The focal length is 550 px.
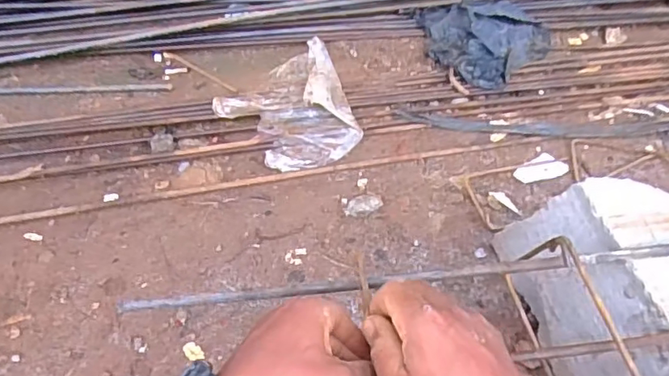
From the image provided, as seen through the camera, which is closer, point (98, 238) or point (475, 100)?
point (98, 238)

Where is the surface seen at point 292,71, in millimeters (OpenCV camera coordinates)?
(-69, -189, 883)

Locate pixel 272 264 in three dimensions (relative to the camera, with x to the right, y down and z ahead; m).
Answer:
(-0.080, 0.098, 0.703)

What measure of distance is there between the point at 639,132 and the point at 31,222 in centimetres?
88.9

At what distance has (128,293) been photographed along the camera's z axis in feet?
2.160

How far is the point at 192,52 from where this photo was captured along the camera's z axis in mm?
895

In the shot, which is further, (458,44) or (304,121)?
(458,44)

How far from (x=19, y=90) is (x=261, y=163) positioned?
1.327ft

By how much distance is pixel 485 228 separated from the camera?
745mm

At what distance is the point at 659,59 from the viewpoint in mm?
982

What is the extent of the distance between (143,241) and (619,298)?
0.538 meters

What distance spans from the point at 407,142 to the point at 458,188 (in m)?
0.102

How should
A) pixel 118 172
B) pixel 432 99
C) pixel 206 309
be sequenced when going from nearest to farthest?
pixel 206 309
pixel 118 172
pixel 432 99

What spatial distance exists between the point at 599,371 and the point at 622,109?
19.01 inches

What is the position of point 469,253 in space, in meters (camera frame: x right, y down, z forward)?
(0.173, 0.084, 0.723)

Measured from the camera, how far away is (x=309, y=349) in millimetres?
348

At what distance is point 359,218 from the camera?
0.735 meters

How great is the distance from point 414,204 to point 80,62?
57.5 centimetres

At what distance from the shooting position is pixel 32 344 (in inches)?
24.43

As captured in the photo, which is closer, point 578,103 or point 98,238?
point 98,238

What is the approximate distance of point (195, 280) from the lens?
679 mm

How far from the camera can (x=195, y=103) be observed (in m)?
0.842

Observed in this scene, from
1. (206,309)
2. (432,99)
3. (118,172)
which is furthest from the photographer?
(432,99)
